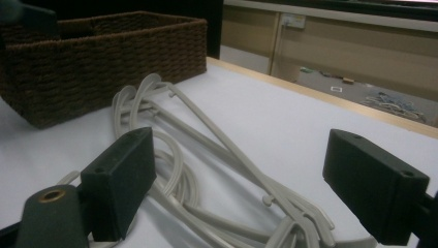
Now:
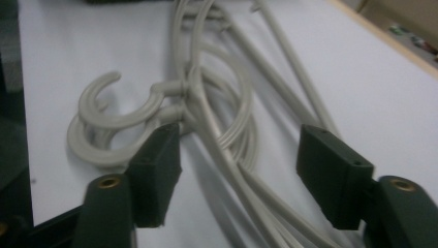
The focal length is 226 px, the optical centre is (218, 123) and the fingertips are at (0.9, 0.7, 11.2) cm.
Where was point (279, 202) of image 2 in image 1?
[223, 221]
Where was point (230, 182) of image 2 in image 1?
[182, 219]
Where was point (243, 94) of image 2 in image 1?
[174, 153]
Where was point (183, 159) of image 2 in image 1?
[143, 218]
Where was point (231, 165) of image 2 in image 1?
[177, 205]
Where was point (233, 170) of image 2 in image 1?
[179, 208]
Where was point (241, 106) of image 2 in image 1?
[174, 161]
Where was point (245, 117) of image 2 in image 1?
[180, 169]
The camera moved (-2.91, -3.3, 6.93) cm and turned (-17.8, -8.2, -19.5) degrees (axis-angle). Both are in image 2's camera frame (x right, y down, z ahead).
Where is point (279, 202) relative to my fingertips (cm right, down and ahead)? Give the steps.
Same point in image 1: (223, 221)
Lens distortion: small
Corrected for the turn = (223, 221) rotated by (17.8, 8.2, 19.5) degrees = (234, 148)
Disparity in y = 148 - 202 = -54 px
Pixels from centre = 148 - 123 = 25 px
Depth = (focal length * move down - pixels from centre * move ahead) / disparity = (226 * (-3.3) - 25 * 6.93) / (-54) = (-745.8 - 173.25) / (-54) = -919.05 / (-54) = 17.0 cm
Right of the camera = (x - centre x) * depth / focal length = (279 - 218) * 17.0 / 226 = 4.6 cm
Down from the camera = (y - centre y) * depth / focal length = (202 - 123) * 17.0 / 226 = 5.9 cm
Offset = (right, down, depth) - fingertips = (4.6, 5.9, 17.0) - (0.9, 0.7, 11.2) = (3.7, 5.2, 5.8) cm
Would the fingertips close on that exact spot? no
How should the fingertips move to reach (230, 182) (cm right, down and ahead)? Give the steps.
Same point in image 1: (182, 219)
Lens distortion: small
Corrected for the turn = (182, 219) rotated by (17.8, 8.2, 19.5) degrees = (200, 133)
Disparity in y = 133 - 182 = -49 px
Pixels from centre = 133 - 123 = 10 px
Depth = (focal length * move down - pixels from centre * move ahead) / disparity = (226 * (-3.3) - 10 * 6.93) / (-49) = (-745.8 - 69.3) / (-49) = -815.1 / (-49) = 16.6 cm
Right of the camera = (x - centre x) * depth / focal length = (230 - 218) * 16.6 / 226 = 0.9 cm
Down from the camera = (y - centre y) * depth / focal length = (182 - 123) * 16.6 / 226 = 4.3 cm
Offset = (right, down, depth) - fingertips = (0.9, 4.3, 16.6) - (0.9, 0.7, 11.2) = (0.0, 3.6, 5.4) cm
Would the fingertips close on that exact spot? no
